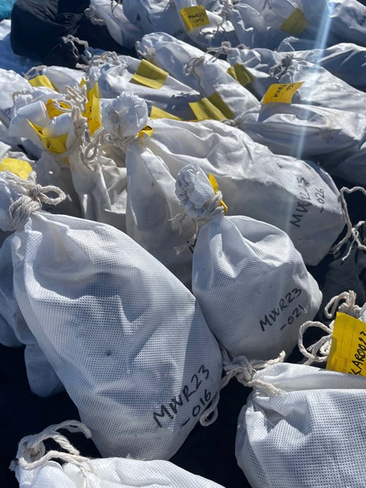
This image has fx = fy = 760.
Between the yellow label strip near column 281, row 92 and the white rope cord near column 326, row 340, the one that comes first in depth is the white rope cord.
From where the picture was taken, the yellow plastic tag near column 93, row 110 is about 1.156 m away.
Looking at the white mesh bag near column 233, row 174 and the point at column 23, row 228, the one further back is the white mesh bag near column 233, row 174.
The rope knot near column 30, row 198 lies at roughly 1.012 m from the camera.
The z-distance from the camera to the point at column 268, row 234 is 1.093 m.
